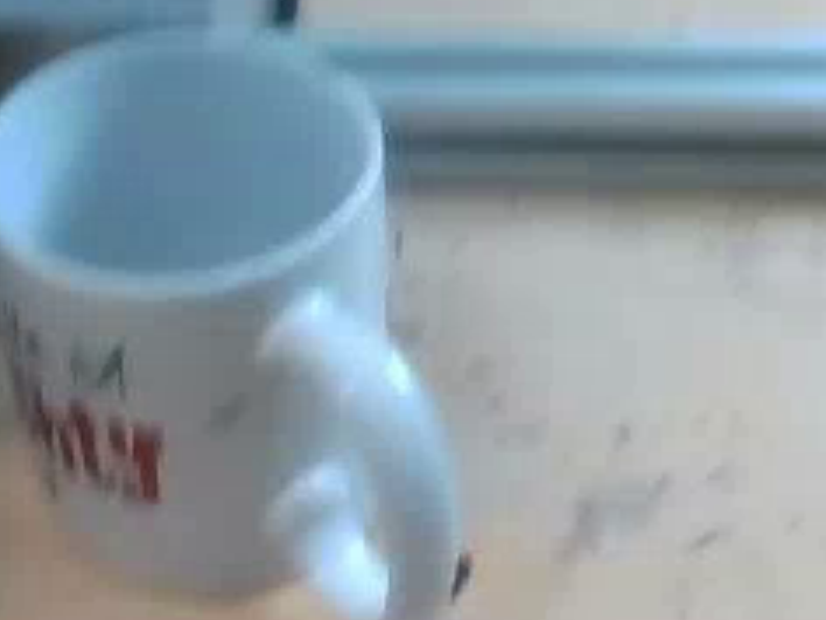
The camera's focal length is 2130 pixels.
Would a 100 millimeters slot accommodate the white mug @ <176, 187> widthwise?
=> Yes.
Give the depth of the white mug @ <176, 187> relative to the camera.
=> Around 460 millimeters.
Need the white mug @ <176, 187>'s length.
=> Around 116 millimeters.
